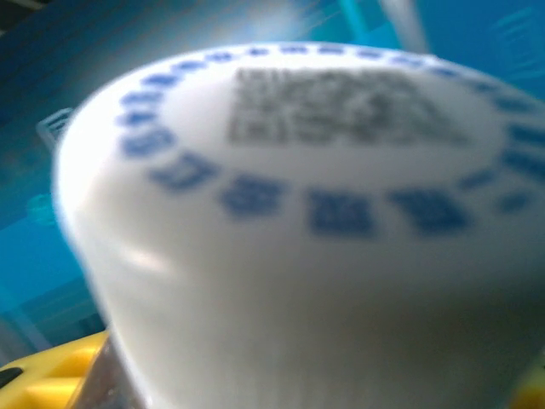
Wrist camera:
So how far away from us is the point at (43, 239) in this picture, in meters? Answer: 0.82 meters.
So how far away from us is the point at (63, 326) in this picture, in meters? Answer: 0.89 meters.
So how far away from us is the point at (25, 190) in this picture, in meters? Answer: 0.78 meters.
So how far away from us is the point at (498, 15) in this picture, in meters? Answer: 0.39 meters.
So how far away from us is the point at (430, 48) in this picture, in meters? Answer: 0.58 meters.
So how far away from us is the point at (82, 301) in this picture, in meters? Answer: 0.86 meters.
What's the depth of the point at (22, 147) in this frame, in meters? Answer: 0.75 meters.
